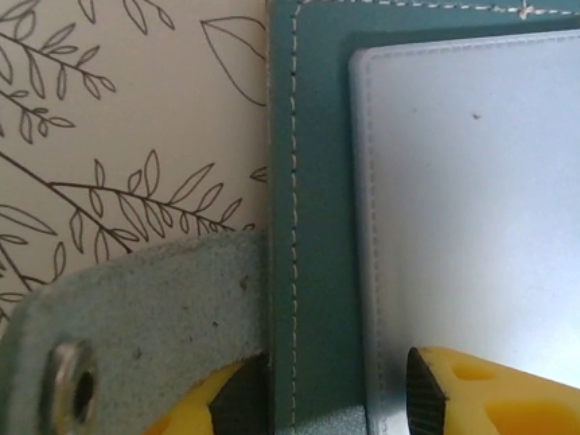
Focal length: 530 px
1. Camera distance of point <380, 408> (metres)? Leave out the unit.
0.095
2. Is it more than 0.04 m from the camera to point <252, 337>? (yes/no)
yes
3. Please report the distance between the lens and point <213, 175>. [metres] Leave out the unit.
0.084
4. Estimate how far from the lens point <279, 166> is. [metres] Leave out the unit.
0.083
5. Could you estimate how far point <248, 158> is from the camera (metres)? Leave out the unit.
0.085
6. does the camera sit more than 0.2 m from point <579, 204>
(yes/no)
no
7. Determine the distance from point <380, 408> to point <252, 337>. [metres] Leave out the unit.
0.027
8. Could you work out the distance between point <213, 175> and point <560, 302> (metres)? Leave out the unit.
0.070
